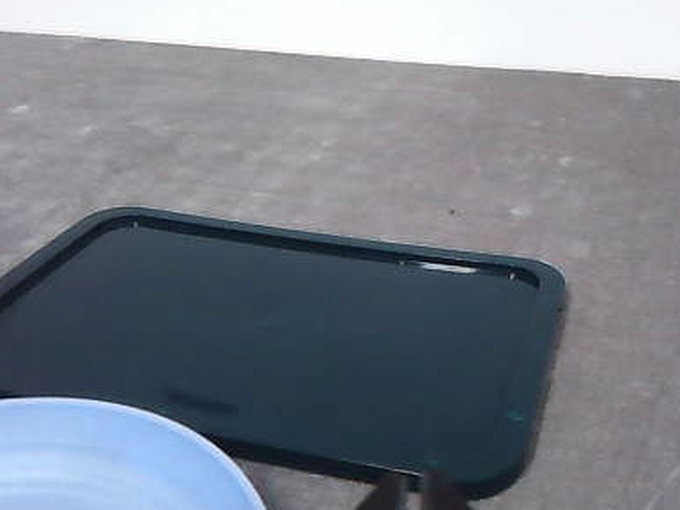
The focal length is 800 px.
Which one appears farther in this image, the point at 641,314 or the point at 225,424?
the point at 641,314

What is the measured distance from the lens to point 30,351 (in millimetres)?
365

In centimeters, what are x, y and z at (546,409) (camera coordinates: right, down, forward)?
(8.4, 6.3, 31.8)

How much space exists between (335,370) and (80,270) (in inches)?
6.33

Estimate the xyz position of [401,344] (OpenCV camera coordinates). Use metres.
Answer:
(0.027, 0.040, 0.353)

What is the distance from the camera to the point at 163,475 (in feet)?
0.95

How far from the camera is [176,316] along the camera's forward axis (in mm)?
380

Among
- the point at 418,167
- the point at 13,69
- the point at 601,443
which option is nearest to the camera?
the point at 601,443

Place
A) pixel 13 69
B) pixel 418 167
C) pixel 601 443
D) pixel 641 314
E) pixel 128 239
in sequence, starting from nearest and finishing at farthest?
1. pixel 601 443
2. pixel 641 314
3. pixel 128 239
4. pixel 418 167
5. pixel 13 69

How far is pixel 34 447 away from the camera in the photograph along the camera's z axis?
29.9cm

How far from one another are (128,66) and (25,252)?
357 millimetres

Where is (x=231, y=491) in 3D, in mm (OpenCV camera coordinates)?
(-36, 78, 264)

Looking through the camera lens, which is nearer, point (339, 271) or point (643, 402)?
point (643, 402)

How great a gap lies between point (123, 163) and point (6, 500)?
30.6cm

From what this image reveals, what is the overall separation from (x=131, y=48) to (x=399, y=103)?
31.1 centimetres

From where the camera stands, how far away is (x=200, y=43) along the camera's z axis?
0.83 meters

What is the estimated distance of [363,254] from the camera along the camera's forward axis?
0.43 meters

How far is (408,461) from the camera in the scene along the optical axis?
0.29m

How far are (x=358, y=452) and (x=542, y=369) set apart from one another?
89mm

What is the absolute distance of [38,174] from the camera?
0.55 m

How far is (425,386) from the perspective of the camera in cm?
32.8

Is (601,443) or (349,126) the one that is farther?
(349,126)

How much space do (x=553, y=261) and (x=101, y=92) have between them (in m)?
0.44
